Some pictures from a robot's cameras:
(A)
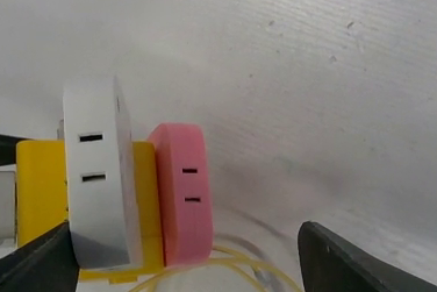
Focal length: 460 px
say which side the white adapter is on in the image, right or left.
Left.
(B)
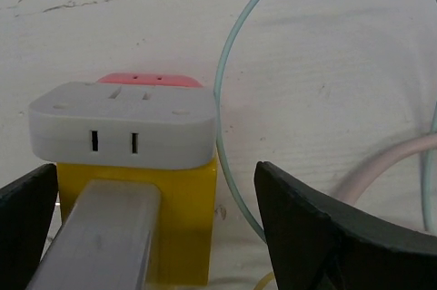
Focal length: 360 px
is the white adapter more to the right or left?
Left.
